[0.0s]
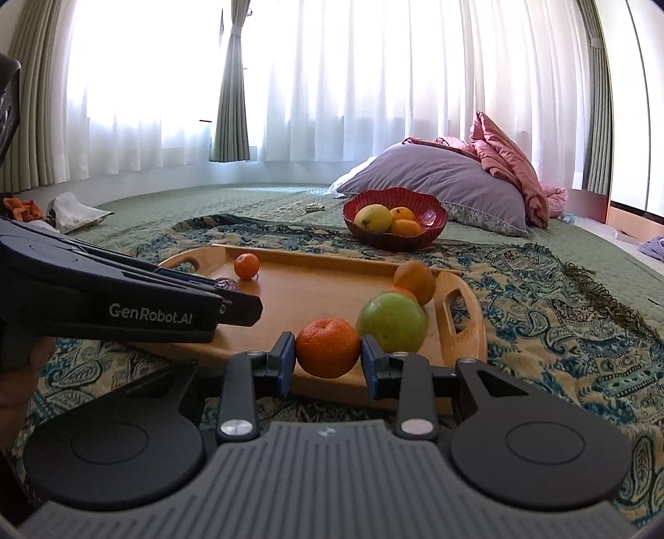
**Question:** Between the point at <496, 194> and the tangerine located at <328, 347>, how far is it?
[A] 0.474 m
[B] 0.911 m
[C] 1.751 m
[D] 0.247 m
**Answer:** [B]

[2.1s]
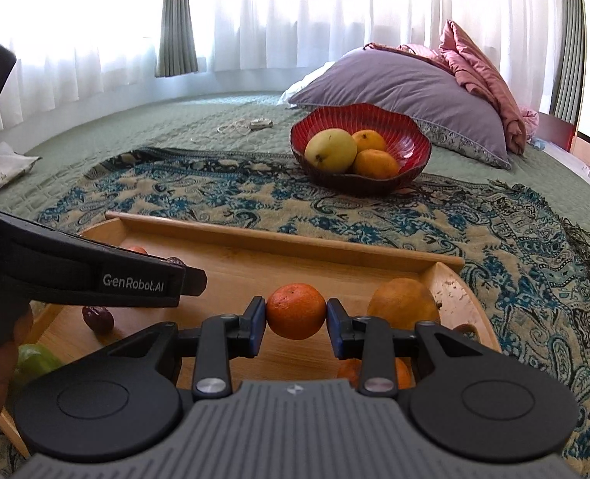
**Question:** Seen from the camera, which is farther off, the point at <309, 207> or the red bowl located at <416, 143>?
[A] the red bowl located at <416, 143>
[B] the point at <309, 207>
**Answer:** [A]

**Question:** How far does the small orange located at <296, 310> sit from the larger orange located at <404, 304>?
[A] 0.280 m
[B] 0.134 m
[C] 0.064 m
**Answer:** [C]

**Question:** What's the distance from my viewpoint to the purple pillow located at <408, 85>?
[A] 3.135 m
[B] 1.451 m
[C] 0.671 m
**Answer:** [C]

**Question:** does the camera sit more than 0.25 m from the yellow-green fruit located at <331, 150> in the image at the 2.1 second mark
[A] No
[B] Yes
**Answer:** [B]

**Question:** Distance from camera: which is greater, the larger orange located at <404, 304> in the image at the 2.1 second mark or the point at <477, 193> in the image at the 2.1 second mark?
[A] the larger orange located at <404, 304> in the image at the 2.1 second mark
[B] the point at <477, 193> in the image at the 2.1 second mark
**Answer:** [B]

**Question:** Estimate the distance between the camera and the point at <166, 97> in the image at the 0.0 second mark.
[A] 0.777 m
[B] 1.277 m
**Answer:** [B]

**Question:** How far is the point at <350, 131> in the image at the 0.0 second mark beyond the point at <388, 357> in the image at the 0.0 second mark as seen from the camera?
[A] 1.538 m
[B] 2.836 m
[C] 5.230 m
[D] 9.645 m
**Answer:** [A]

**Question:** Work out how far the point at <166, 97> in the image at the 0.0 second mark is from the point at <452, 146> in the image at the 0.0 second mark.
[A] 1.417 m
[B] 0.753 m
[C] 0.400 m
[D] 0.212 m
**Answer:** [A]

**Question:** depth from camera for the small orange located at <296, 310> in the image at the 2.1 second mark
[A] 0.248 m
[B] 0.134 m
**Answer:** [B]

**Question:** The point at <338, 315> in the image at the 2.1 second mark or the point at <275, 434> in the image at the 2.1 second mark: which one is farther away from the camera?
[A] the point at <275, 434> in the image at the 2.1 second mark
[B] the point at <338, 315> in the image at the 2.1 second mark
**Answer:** [B]

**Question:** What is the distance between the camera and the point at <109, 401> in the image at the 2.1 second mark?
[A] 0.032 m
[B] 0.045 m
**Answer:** [B]

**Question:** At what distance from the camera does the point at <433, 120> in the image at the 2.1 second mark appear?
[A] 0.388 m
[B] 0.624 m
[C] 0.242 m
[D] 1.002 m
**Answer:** [B]

